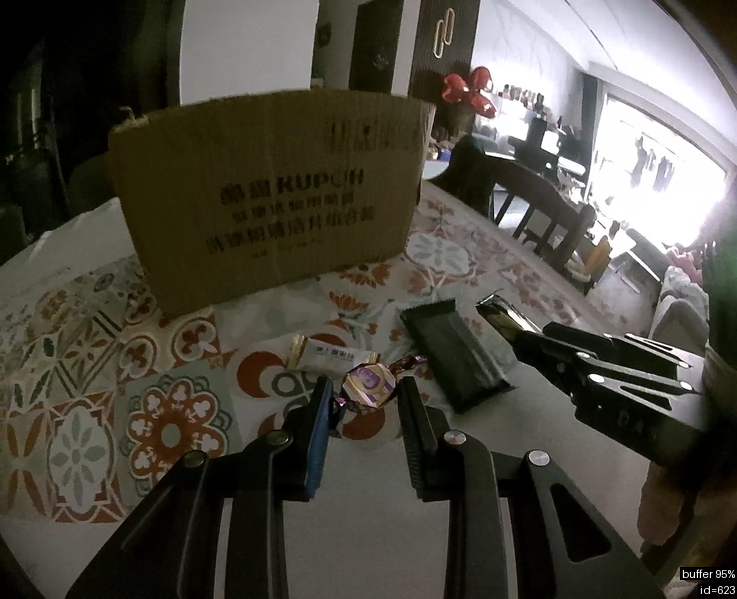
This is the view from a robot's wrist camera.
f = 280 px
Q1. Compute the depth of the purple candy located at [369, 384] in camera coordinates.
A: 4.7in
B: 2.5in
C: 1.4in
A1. A

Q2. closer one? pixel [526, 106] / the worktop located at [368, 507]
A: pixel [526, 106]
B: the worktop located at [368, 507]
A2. B

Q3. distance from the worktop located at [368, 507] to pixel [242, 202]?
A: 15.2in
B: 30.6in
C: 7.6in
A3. C

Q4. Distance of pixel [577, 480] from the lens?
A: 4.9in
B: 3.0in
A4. A

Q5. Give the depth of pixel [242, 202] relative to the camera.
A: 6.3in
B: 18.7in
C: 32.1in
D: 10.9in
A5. A

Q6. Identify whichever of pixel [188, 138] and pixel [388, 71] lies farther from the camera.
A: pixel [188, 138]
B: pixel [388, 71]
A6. B

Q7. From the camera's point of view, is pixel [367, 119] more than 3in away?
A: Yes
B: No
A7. A

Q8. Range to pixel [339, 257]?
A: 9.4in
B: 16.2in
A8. A

